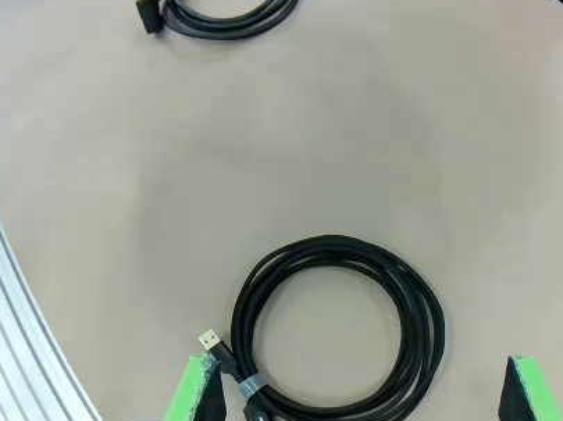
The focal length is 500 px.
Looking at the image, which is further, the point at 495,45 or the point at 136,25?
the point at 136,25

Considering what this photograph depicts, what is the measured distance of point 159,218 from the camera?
0.432 m

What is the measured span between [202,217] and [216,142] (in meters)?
0.072

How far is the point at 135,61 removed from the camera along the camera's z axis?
50.6 cm

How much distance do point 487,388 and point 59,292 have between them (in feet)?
1.213

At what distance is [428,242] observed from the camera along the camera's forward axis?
383 mm

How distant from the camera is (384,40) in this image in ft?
1.513

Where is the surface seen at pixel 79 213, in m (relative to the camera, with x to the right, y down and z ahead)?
(-0.190, 0.001, 0.450)

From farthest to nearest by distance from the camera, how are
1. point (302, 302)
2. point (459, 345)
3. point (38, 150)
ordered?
point (38, 150)
point (302, 302)
point (459, 345)

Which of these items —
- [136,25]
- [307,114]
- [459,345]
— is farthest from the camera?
[136,25]

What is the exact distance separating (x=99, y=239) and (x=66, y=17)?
31.0 cm

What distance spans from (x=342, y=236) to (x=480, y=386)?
0.155 meters

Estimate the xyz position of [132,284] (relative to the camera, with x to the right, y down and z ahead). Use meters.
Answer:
(-0.127, 0.061, 0.415)

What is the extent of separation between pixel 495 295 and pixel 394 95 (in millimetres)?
197

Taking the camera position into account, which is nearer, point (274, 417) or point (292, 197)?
point (274, 417)

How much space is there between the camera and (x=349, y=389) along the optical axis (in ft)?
1.161

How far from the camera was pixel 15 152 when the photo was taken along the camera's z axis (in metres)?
0.495

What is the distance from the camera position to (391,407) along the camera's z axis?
1.108ft

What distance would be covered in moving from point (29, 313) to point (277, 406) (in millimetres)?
398

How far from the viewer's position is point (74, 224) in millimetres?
447

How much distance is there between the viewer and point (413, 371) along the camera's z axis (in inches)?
13.42

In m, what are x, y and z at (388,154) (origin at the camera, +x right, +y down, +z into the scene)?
(0.089, -0.047, 0.417)
